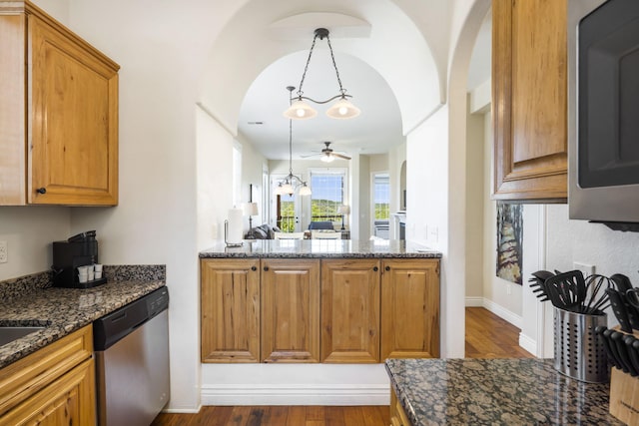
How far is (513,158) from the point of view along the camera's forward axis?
0.96 m

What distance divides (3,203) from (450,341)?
2.66 m

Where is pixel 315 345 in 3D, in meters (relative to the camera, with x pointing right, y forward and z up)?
(-0.03, 2.26, -0.94)

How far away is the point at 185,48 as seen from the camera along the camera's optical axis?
2.13 meters

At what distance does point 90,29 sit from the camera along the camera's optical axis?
6.99ft

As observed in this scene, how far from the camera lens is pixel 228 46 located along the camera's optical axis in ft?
7.54

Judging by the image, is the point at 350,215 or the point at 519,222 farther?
the point at 350,215

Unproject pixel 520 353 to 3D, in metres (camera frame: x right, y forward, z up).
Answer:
(1.96, 3.11, -1.37)

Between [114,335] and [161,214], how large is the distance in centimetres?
83

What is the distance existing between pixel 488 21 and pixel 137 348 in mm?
3523

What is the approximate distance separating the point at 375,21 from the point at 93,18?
1942mm

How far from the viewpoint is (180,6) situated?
2.12 meters

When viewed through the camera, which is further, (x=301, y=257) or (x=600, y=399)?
(x=301, y=257)

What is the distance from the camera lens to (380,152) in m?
9.29

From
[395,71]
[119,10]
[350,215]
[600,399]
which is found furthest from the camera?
[350,215]

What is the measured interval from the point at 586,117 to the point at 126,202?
2388 millimetres

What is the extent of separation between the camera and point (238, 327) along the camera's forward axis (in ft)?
7.37

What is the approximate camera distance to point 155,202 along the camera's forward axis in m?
2.16

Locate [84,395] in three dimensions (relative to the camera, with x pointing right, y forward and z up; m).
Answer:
(-1.05, 1.43, -0.82)

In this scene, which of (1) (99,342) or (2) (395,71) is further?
(2) (395,71)

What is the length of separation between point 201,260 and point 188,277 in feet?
0.45

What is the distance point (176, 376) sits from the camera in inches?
86.0

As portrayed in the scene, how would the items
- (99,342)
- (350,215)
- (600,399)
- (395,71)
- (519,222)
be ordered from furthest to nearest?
1. (350,215)
2. (519,222)
3. (395,71)
4. (99,342)
5. (600,399)
